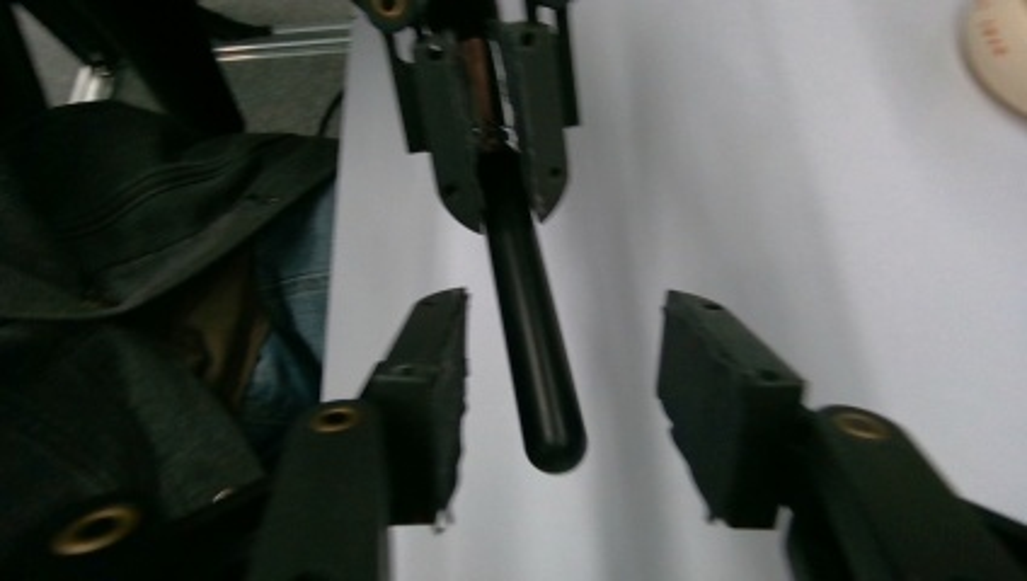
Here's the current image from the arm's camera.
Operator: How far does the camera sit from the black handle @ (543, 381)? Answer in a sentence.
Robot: In camera coordinates, the black handle @ (543, 381) has a depth of 99 mm.
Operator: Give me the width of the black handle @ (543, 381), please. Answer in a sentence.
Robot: A gripper closing on the black handle @ (543, 381) needs an opening of about 11 mm.
